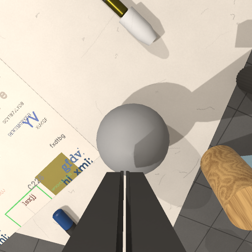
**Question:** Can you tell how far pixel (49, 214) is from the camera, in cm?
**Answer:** 19.8

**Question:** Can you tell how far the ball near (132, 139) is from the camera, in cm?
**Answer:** 13.7

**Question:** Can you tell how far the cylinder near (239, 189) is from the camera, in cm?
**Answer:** 13.3

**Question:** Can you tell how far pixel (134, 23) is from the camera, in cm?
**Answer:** 14.8

